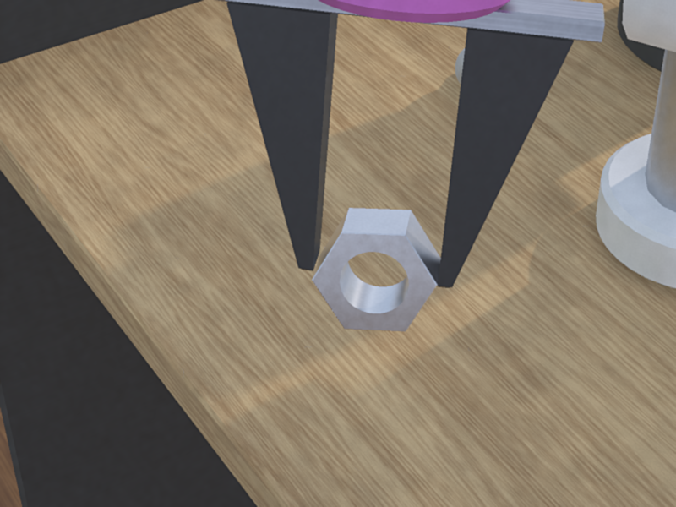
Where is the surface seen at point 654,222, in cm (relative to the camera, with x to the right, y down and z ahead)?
(17.6, -1.7, 81.4)

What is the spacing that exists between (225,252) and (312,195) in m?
0.437

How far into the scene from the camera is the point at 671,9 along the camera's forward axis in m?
0.736

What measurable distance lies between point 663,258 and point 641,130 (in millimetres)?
157

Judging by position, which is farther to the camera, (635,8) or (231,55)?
(231,55)

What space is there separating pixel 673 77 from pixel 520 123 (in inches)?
15.97

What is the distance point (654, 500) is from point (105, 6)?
53.8 cm

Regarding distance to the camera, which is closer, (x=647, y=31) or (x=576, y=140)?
(x=647, y=31)

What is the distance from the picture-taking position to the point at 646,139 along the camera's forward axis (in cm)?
87.5

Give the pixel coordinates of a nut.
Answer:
(368, 299)

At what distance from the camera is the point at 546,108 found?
96.3 centimetres

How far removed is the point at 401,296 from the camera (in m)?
0.435

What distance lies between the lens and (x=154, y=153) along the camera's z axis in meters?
0.927

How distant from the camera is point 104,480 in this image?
130.4cm

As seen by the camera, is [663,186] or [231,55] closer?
[663,186]

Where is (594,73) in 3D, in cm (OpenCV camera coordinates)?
(17.4, -12.2, 99.4)

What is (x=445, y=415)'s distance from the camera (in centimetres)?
75.1

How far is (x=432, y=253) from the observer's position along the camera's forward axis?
1.427ft
